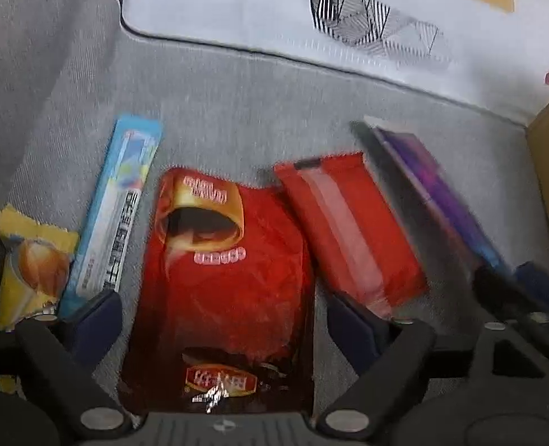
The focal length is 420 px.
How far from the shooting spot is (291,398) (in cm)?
15.7

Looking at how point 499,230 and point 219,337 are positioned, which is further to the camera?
point 499,230

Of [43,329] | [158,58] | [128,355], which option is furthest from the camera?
[158,58]

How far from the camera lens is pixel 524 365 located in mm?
79

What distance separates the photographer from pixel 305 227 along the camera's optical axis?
0.624 feet

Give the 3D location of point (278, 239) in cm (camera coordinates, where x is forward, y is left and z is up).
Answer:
(18.3, -0.2, -0.7)

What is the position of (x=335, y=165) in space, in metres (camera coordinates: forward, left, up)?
(0.210, -0.032, 0.029)

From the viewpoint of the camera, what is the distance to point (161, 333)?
0.153 meters

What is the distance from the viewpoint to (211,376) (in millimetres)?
151

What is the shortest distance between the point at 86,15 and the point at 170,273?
13.2 cm

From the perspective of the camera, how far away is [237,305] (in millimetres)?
164

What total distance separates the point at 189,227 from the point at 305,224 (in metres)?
0.053

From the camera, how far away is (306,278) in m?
0.180

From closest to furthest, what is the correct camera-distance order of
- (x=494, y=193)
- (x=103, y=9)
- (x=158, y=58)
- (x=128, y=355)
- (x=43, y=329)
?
(x=43, y=329), (x=128, y=355), (x=103, y=9), (x=158, y=58), (x=494, y=193)

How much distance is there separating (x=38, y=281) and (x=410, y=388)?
130 mm

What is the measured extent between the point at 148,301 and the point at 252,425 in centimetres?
10.8

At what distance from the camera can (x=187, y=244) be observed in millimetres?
170

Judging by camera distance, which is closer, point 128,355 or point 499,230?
point 128,355

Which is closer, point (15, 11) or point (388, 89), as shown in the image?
point (15, 11)

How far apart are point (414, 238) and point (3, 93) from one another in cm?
20.1

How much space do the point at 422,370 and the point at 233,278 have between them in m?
0.098

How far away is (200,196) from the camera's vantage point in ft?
0.606

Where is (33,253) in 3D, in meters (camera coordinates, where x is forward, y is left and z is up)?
(0.142, 0.093, -0.013)
